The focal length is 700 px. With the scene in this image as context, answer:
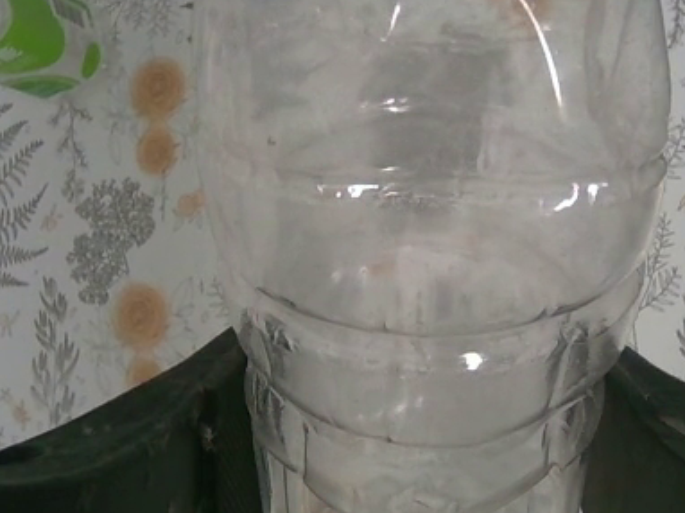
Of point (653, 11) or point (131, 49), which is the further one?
point (131, 49)

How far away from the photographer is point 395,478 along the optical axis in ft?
0.325

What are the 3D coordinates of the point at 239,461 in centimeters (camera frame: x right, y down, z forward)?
(-1.5, 3.1, 10.8)

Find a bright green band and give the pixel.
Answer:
(4, 24)

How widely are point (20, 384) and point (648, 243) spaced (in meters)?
0.412

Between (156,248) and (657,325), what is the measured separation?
0.307m

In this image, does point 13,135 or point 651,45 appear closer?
point 651,45

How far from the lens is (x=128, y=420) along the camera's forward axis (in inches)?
3.40

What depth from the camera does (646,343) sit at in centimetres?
36.5

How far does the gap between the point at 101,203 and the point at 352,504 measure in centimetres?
41.2

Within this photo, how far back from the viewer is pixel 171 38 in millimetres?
464

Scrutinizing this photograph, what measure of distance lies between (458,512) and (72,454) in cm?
5.2

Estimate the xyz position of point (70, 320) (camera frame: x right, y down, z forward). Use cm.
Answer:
(-17.8, 4.2, 48.3)

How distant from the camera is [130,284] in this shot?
18.49 inches

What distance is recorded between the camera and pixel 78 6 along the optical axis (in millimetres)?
447

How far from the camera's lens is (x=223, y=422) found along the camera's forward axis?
10.1 cm

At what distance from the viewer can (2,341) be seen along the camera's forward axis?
500 mm

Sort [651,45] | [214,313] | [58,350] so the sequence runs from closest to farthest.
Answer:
[651,45], [214,313], [58,350]

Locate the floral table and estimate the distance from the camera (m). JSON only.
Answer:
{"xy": [63, 269], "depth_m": 0.486}
